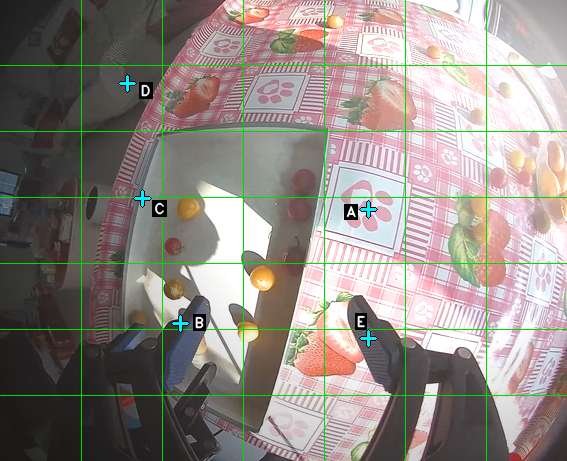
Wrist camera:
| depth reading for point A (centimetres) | 17.9 |
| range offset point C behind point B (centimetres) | 14.4 |
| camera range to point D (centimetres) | 72.0 |
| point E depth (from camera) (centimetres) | 8.4 |
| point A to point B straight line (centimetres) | 16.8 |
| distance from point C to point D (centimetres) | 113.3 |
